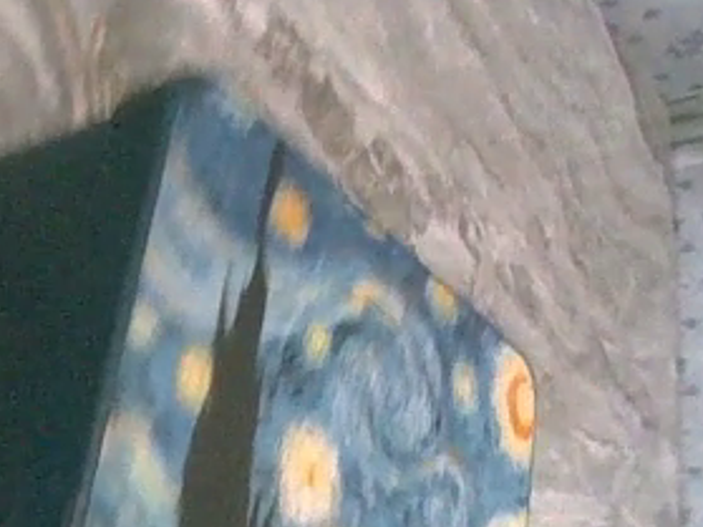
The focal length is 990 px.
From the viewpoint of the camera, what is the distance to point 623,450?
2.007 feet

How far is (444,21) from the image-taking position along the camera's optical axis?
475 mm

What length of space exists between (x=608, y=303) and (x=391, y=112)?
0.26m

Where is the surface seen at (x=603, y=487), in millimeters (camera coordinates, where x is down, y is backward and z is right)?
(129, -574, 143)

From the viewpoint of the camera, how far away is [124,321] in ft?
0.55

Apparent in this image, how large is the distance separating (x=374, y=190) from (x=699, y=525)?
486 millimetres

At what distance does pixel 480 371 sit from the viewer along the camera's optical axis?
28.2cm

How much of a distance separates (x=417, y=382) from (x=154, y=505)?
0.322 ft

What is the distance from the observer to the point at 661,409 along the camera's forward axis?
2.253 ft

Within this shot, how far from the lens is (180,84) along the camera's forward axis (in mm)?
191

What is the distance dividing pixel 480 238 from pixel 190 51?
20.4 centimetres

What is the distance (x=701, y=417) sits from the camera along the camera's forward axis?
77.6 centimetres

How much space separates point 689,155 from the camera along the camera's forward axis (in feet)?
2.77

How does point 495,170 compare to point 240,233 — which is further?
point 495,170

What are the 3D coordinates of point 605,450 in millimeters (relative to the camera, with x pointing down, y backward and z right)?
(109, -586, 146)

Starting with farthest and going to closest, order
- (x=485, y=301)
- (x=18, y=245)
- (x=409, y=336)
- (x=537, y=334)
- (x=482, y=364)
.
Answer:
1. (x=537, y=334)
2. (x=485, y=301)
3. (x=482, y=364)
4. (x=409, y=336)
5. (x=18, y=245)

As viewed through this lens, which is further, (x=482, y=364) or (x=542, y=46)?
(x=542, y=46)

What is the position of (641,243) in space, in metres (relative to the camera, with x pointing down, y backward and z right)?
(-0.011, -0.693, 0.192)

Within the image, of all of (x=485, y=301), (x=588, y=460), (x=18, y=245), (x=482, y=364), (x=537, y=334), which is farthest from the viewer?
(x=588, y=460)

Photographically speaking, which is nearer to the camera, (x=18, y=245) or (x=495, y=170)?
(x=18, y=245)

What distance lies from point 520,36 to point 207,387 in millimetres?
414

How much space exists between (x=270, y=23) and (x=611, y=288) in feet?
1.13

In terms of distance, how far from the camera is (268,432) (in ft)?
0.65
